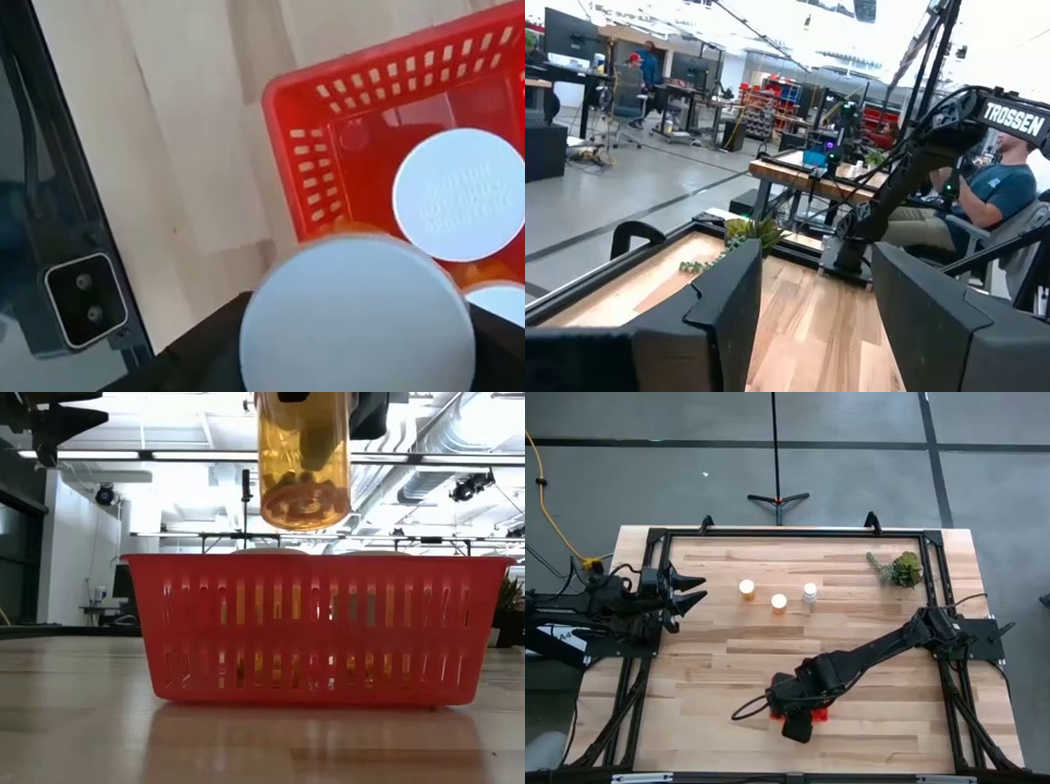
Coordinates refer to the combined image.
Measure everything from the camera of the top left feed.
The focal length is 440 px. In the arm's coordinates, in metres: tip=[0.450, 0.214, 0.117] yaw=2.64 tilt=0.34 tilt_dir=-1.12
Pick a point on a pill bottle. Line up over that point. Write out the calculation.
Pill bottle: pixel (360, 348)
Where the gripper would land: (351, 308)
Error right in the picture ≈ 0.006 m
Error up in the picture ≈ 0.001 m
Picture right, in the arm's axes = (cos(yaw), sin(yaw)) = (cos(2.64), sin(2.64)) = (-0.877, 0.481)
Picture up, in the arm's axes = (-sin(yaw), cos(yaw)) = (-0.481, -0.877)
Move = error right * picture right + error up * picture up = 0.006 * (-0.877, 0.481) + 0.001 * (-0.481, -0.877) = (-0.006, 0.002) m
New position = tip + move = (0.450, 0.214) + (-0.006, 0.002) = (0.444, 0.216) m
Distance to move = sqrt((-0.006)^2 + 0.002^2) = 0.006 m
Lined up to begin with (within 0.02 m)? 0.006 < 0.02, so yes
